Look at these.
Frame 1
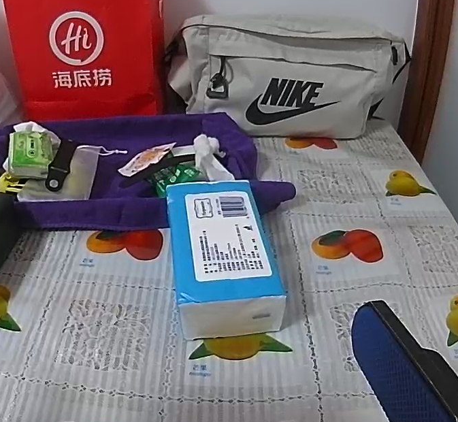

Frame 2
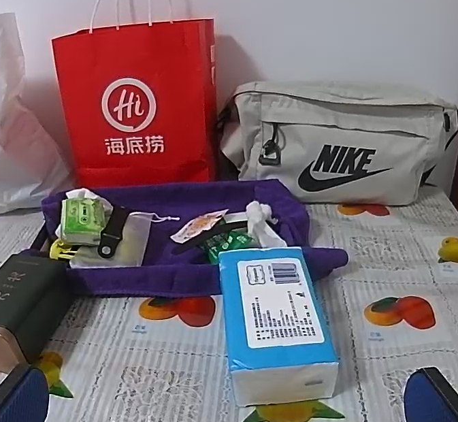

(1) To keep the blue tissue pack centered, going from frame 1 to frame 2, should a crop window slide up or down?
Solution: Down.
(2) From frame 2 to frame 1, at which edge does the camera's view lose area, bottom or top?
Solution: Top.
